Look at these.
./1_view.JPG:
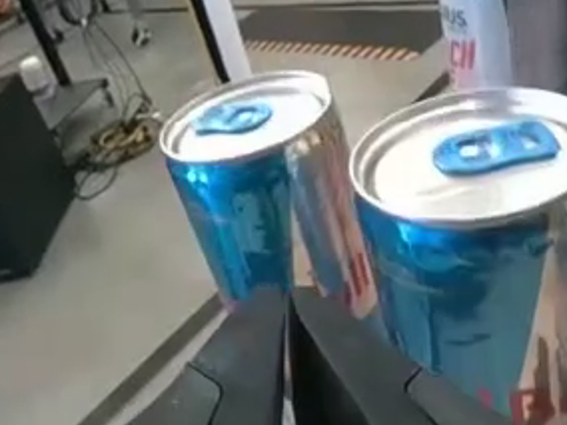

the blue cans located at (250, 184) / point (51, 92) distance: 3475 mm
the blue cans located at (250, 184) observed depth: 172 mm
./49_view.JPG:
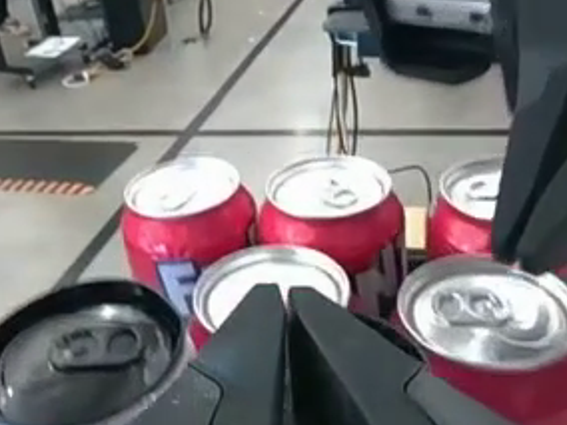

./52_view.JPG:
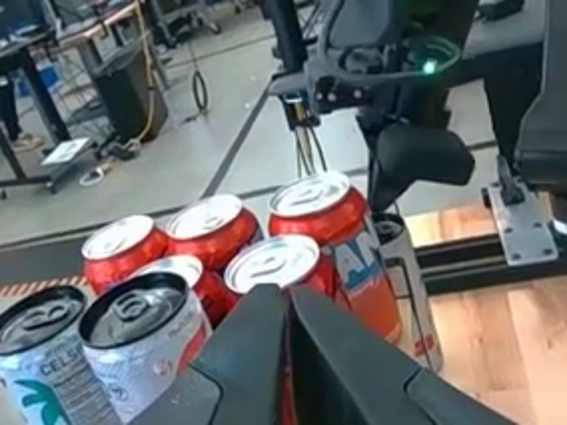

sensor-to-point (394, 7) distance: 425 mm
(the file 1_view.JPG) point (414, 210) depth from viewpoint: 133 mm
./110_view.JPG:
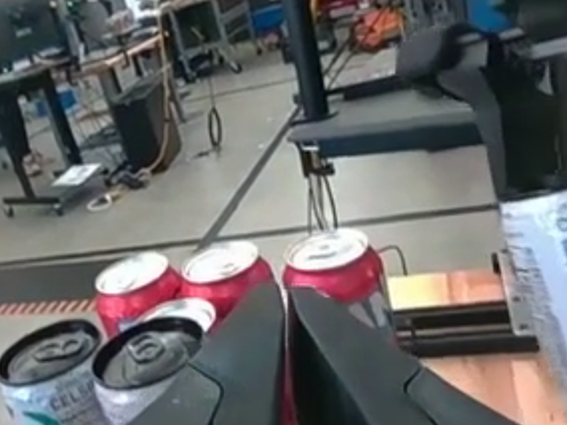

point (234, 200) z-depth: 3650 mm
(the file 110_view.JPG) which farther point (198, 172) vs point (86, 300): point (198, 172)
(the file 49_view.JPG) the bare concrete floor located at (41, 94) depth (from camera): 3738 mm
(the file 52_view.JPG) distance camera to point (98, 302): 302 mm
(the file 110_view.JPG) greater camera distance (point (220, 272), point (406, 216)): point (406, 216)
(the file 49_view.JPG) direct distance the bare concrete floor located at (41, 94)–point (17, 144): 707 mm
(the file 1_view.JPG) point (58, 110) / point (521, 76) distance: 3139 mm
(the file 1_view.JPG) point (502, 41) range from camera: 286 mm
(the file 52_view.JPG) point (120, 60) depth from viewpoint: 4351 mm
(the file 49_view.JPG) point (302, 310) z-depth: 94 mm
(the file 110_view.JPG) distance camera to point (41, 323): 2803 mm
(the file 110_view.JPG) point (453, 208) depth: 3015 mm
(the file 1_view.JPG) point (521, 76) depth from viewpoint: 294 mm
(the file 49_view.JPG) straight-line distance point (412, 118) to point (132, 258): 2797 mm
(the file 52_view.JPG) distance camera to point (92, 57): 4472 mm
